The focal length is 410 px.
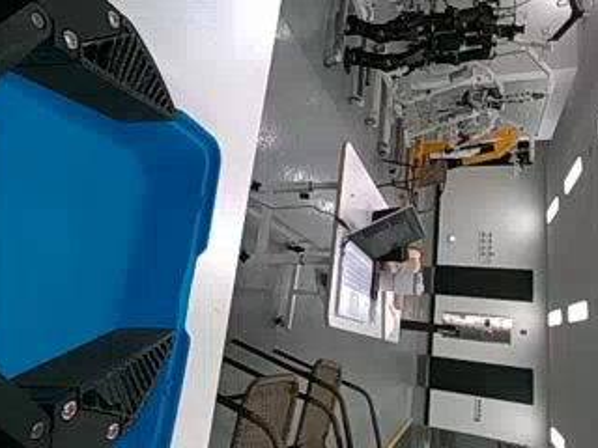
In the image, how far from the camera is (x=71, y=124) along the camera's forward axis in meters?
0.366

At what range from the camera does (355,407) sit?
171.58 inches

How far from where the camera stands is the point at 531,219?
7.279 metres

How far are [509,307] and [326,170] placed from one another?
598.5cm

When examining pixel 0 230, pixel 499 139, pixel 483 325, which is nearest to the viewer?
pixel 0 230

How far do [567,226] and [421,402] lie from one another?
430.3cm

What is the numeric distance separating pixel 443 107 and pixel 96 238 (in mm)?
5166

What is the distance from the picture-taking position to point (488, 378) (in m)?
7.586

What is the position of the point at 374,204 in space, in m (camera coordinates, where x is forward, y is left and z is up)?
(1.645, -0.311, 0.080)

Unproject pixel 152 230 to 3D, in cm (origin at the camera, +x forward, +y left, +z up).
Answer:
(43.0, 15.2, -0.7)

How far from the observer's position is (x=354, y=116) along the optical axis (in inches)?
145.37

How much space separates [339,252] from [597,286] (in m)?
5.780

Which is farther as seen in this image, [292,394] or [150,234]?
[292,394]

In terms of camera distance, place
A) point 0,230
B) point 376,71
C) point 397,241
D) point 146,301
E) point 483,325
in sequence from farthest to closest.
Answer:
point 483,325 > point 376,71 > point 397,241 > point 146,301 > point 0,230

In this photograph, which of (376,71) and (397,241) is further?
(376,71)

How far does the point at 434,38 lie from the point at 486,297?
585.6cm

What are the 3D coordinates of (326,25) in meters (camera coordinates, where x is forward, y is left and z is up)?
(3.014, -0.206, 1.493)

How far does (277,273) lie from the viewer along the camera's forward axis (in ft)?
7.885

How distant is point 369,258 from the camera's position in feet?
4.979

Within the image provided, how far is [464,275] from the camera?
7633 mm

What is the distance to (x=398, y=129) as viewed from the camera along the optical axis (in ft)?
17.702

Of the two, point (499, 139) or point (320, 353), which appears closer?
point (320, 353)

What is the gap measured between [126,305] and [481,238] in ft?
26.411
